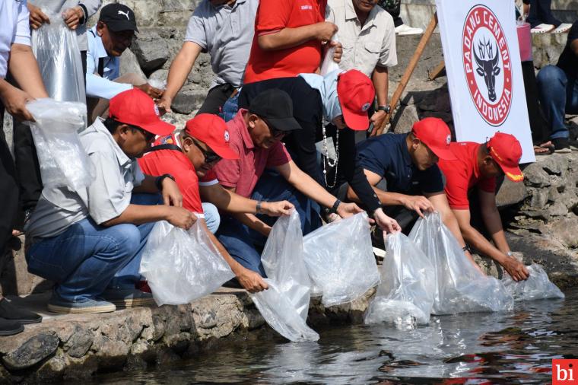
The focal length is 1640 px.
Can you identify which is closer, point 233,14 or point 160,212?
point 160,212

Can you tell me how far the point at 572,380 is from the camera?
272 inches

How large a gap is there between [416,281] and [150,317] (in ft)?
7.40

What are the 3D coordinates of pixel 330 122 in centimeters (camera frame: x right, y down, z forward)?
(25, -42, 973)

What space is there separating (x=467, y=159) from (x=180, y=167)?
372cm

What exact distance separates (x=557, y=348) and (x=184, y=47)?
3669 mm

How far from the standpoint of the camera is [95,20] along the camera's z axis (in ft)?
43.9

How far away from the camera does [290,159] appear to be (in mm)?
9626

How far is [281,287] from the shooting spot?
8366 mm

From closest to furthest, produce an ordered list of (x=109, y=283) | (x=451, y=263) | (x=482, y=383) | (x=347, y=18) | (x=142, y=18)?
1. (x=482, y=383)
2. (x=109, y=283)
3. (x=451, y=263)
4. (x=347, y=18)
5. (x=142, y=18)

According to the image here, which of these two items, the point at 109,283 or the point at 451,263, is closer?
the point at 109,283

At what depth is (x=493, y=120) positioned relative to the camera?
42.7ft

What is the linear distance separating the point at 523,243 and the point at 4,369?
6.70 meters

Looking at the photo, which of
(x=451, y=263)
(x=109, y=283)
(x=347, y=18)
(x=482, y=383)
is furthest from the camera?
(x=347, y=18)

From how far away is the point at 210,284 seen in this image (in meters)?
7.60

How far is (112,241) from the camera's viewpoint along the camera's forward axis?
23.8 ft

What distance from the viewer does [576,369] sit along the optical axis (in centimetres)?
711

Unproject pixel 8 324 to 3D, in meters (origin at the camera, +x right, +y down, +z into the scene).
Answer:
(-1.12, 0.53, 6.60)

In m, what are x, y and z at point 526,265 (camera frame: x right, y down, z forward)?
(1.70, 0.52, 11.74)

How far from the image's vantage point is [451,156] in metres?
10.4

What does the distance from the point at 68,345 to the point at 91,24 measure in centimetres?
686

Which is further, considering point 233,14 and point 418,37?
point 418,37

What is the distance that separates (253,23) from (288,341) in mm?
2978
